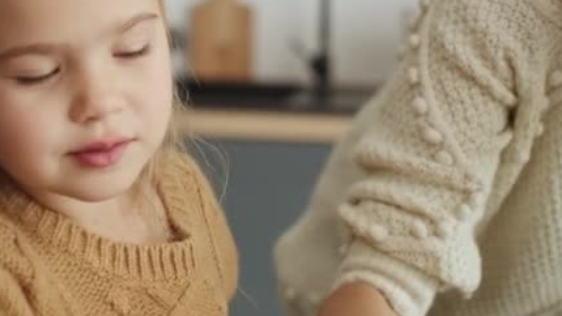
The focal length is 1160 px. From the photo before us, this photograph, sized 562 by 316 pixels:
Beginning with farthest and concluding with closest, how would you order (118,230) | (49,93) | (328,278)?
(328,278) > (118,230) > (49,93)

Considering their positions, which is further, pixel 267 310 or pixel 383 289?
pixel 267 310

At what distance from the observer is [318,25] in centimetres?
288

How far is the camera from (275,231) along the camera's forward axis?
252 cm

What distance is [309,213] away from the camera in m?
1.24

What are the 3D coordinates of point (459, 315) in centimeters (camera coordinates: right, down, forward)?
(16, 14, 106)

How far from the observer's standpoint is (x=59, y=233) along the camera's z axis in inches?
31.5

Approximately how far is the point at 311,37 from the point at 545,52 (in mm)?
1944

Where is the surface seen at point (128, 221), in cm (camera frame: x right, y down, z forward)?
(-12, 5, 89)

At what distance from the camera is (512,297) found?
3.38 feet

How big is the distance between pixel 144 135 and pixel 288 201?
174cm

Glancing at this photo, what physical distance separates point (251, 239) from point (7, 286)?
1797 millimetres

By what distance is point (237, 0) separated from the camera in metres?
2.83

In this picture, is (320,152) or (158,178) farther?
(320,152)

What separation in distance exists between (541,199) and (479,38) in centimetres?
16

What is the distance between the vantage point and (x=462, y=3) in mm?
949

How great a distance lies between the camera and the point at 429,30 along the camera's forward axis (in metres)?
0.96

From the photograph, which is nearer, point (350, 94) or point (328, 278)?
point (328, 278)

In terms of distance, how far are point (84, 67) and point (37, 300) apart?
0.51 ft

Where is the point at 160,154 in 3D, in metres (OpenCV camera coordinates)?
(-0.10, 0.00, 0.96)

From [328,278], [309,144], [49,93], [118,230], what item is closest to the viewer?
[49,93]

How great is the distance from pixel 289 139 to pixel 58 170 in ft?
5.64

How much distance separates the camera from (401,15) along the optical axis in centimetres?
282
